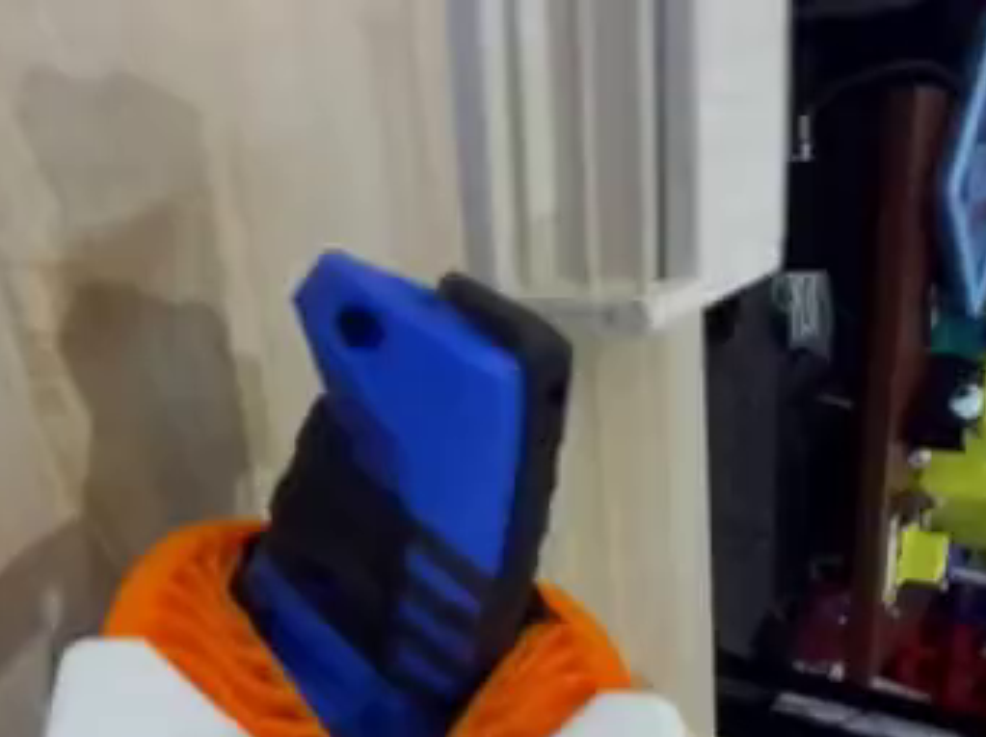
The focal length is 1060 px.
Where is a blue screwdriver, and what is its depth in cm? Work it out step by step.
Position in the image: (409, 536)
Endpoints: (253, 546), (534, 600)
Size in pixels = sqrt((534 - 253)^2 + (600 - 546)^2) = 286 px
Actual size: about 4.7 cm
Depth = focal length * actual size / size in pixels = 1060 * 4.7 / 286 = 17.4 cm
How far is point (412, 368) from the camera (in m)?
0.165
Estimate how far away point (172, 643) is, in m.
0.164
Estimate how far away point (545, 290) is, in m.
0.299
